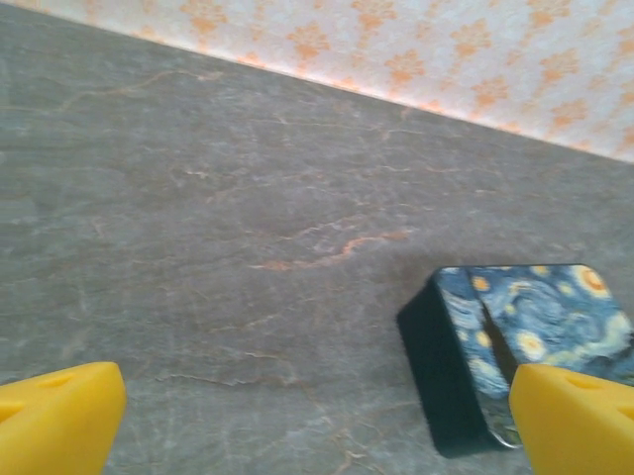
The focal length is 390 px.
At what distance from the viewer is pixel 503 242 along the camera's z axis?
17.77 inches

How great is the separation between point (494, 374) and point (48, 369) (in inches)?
11.77

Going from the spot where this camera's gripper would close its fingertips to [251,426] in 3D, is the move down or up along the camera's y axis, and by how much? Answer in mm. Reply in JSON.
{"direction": "down", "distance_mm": 97}

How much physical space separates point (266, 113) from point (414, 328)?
1.012 ft

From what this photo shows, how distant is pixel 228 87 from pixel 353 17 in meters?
0.19

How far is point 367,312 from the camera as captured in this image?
13.73 inches

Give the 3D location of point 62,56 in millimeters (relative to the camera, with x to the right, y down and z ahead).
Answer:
(-285, -208, 441)

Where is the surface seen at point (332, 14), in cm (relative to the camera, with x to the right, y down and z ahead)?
(2.6, -29.2, 50.4)

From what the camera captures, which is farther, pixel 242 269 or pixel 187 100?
pixel 187 100

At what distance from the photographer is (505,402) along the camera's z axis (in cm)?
24.9

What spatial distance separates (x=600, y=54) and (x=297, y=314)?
1.872 ft

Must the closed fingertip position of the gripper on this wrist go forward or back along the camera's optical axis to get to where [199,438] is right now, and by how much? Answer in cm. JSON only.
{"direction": "forward", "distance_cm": 16.4}

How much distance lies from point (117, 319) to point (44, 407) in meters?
0.24

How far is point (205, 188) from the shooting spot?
0.38 m

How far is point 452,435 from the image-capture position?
0.27 meters

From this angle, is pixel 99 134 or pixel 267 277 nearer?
pixel 267 277

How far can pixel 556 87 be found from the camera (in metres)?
0.58

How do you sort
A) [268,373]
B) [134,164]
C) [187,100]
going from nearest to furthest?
[268,373]
[134,164]
[187,100]

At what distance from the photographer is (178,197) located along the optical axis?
0.37m

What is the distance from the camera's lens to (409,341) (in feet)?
1.08

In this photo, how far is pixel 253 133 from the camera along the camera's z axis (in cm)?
44.9

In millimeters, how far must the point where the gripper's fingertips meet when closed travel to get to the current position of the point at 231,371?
214

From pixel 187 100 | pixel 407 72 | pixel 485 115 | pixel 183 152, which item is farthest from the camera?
pixel 485 115

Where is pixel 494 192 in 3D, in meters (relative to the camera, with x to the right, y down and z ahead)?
(0.237, -0.060, 0.503)

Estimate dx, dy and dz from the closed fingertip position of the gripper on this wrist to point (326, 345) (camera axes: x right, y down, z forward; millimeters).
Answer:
(11, 54, 227)

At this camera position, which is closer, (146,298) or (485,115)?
(146,298)

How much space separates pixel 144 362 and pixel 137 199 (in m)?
0.15
